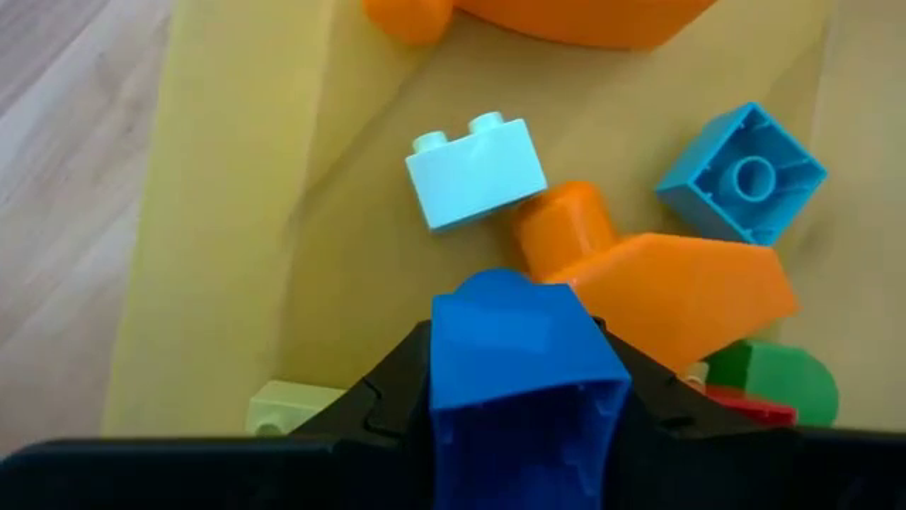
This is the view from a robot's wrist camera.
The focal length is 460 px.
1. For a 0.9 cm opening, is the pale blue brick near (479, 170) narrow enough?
no
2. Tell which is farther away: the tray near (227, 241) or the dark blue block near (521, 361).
tray
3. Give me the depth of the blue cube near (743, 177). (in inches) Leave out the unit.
5.5
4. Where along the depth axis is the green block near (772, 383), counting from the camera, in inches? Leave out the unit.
4.9
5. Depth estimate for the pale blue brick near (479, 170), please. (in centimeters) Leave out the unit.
11.9
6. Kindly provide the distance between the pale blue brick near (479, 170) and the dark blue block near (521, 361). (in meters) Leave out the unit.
0.056
